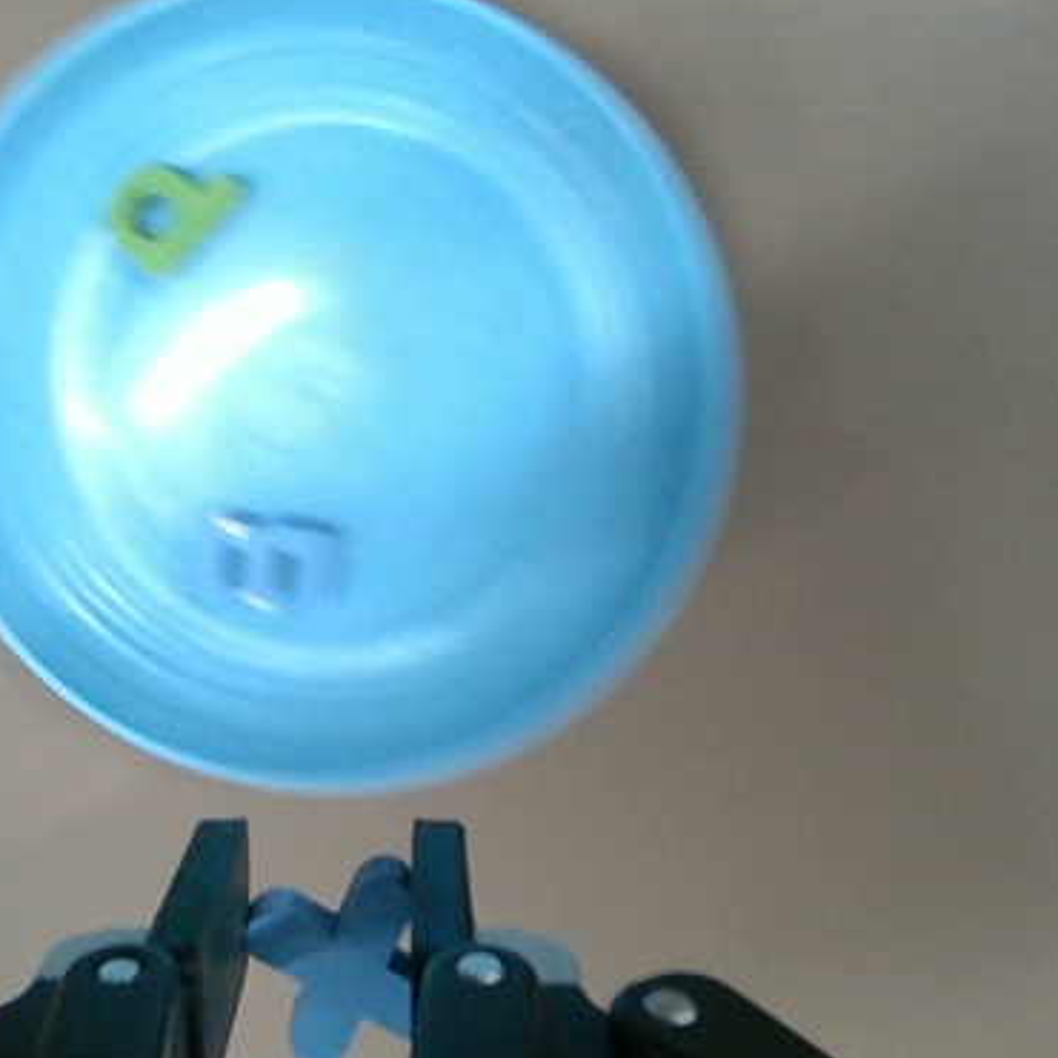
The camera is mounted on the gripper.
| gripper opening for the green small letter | 2.5 cm. |
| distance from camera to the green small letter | 27.5 cm. |
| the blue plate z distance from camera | 28.6 cm. |
